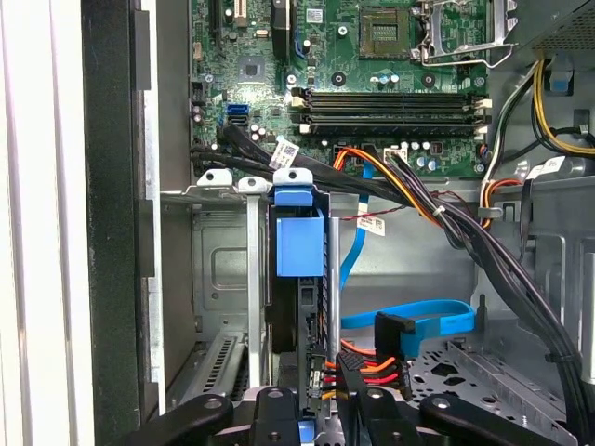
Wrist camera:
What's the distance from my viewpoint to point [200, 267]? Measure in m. Roughly 0.315 m.
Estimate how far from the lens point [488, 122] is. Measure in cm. About 29.0 cm from the camera.
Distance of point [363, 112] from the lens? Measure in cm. Estimated at 29.7 cm.
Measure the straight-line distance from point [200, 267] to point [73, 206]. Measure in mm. They're about 122 mm apart.
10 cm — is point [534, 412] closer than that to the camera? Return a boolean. false
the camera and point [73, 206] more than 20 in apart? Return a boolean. false
